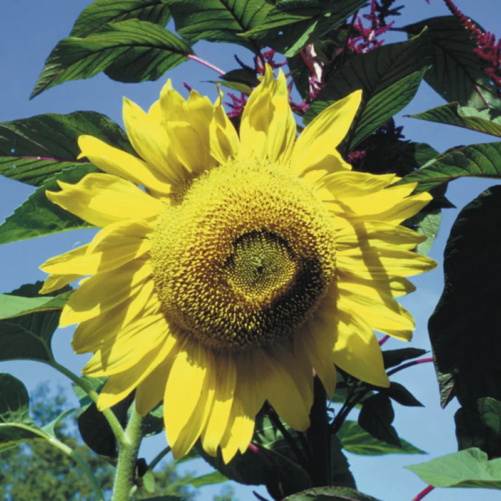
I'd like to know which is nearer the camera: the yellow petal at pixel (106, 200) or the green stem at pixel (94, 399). yellow petal
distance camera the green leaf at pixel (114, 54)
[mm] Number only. 825
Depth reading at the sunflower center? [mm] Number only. 665
